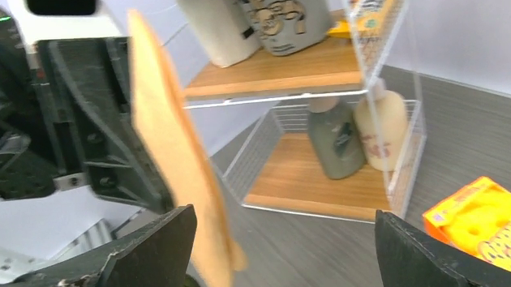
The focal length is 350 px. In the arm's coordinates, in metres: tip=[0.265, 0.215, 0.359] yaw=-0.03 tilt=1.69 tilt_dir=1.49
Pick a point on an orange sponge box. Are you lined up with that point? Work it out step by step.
Orange sponge box: at (482, 220)
Spot straight below the gripper: below the image
Offset right in the image ≈ 0.152 m
Offset up in the image ≈ 0.186 m
Image right, in the arm's axes = (cos(yaw), sin(yaw)) = (cos(-0.03), sin(-0.03)) = (1.000, -0.030)
Image up, in the arm's axes = (-sin(yaw), cos(yaw)) = (0.030, 1.000)
Move = offset right · image right + offset up · image up = 0.152 · (1.000, -0.030) + 0.186 · (0.030, 1.000) = (0.158, 0.181) m
New position = tip + move = (0.265, 0.215) + (0.158, 0.181) = (0.423, 0.396) m
Length of the move = √(0.158² + 0.181²) = 0.240 m
Lined up (within 0.02 m)? 0.240 ≥ 0.02, so no
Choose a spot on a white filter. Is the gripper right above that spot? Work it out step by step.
White filter: at (220, 26)
Spot straight below the gripper: below the image
Offset right in the image ≈ -0.109 m
Offset up in the image ≈ 0.394 m
Image right, in the arm's axes = (cos(yaw), sin(yaw)) = (cos(-0.03), sin(-0.03)) = (1.000, -0.030)
Image up, in the arm's axes = (-sin(yaw), cos(yaw)) = (0.030, 1.000)
Move = offset right · image right + offset up · image up = -0.109 · (1.000, -0.030) + 0.394 · (0.030, 1.000) = (-0.097, 0.397) m
New position = tip + move = (0.265, 0.215) + (-0.097, 0.397) = (0.168, 0.612) m
Length of the move = √((-0.097)² + 0.397²) = 0.409 m
Lined up (within 0.02 m)? 0.409 ≥ 0.02, so no
